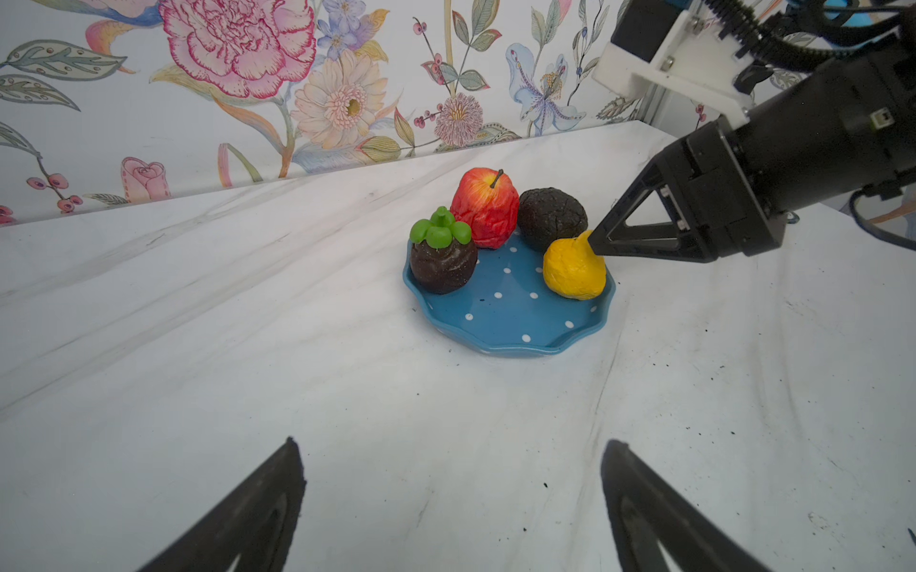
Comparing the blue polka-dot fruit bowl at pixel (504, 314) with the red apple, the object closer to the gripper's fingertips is the blue polka-dot fruit bowl.
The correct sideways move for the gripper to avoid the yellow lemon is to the left.
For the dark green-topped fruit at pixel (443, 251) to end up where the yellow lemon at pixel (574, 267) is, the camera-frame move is 106 mm right, 12 mm down and 4 mm forward.
